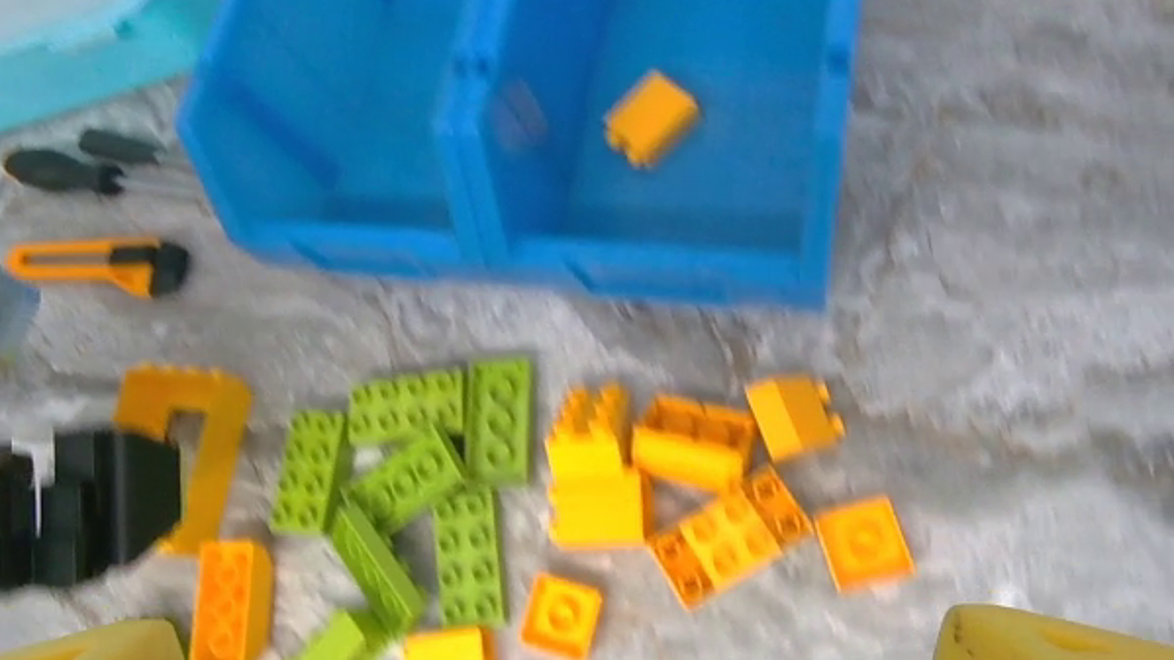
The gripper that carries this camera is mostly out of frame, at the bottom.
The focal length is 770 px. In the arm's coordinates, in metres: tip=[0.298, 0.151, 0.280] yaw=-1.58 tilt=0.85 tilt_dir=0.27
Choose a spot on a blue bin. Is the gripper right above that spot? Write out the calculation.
Blue bin: at (512, 253)
Where the gripper would land: (744, 645)
Gap right in the picture: about -0.082 m
Gap up in the picture: about 0.172 m
Picture right, in the arm's axes = (cos(yaw), sin(yaw)) = (cos(-1.58), sin(-1.58)) = (-0.009, -1.000)
Picture up, in the arm's axes = (-sin(yaw), cos(yaw)) = (1.000, -0.009)
Move = gap right * picture right + gap up * picture up = -0.082 * (-0.009, -1.000) + 0.172 * (1.000, -0.009) = (0.173, 0.080) m
Target = tip + move = (0.298, 0.151) + (0.173, 0.080) = (0.471, 0.231) m
Distance to move = sqrt(0.173^2 + 0.080^2) = 0.191 m
Lined up (within 0.02 m)? 0.191 >= 0.02, so no
